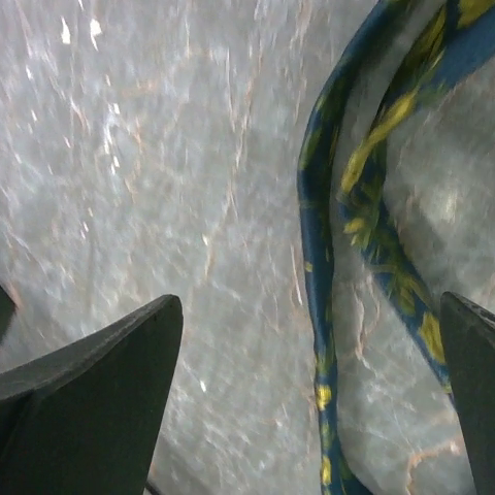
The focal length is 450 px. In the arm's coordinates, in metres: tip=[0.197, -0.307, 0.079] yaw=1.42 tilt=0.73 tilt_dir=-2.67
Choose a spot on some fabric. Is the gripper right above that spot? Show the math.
Fabric: at (472, 26)
Spot straight below the gripper: (366, 257)
Gap right in the image ≈ 0.036 m
Gap up in the image ≈ 0.090 m
Image right, in the arm's axes = (cos(yaw), sin(yaw)) = (cos(1.42), sin(1.42)) = (0.150, 0.989)
Image up, in the arm's axes = (-sin(yaw), cos(yaw)) = (-0.989, 0.150)
Move = gap right × image right + gap up × image up = 0.036 × (0.150, 0.989) + 0.090 × (-0.989, 0.150) = (-0.084, 0.049) m
New position = tip + move = (0.197, -0.307) + (-0.084, 0.049) = (0.113, -0.258) m
Length of the move = √((-0.084)² + 0.049²) = 0.097 m
Lined up (within 0.02 m)? 0.097 ≥ 0.02, so no
